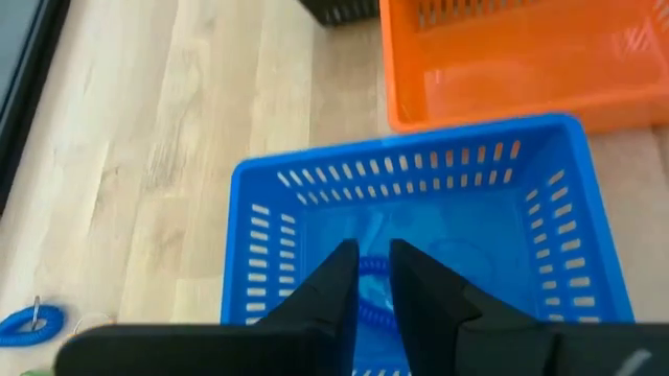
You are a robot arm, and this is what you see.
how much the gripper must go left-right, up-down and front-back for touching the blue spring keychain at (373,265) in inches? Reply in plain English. 0.4 inches to the right, 2.0 inches down and 2.7 inches forward to get there.
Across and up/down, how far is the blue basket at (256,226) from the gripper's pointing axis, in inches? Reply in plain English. Aligning the claw with the blue basket at (256,226) in the gripper's frame takes 2.0 inches to the left and 0.8 inches down.
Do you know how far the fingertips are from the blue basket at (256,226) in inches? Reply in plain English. Looks like 3.3 inches.
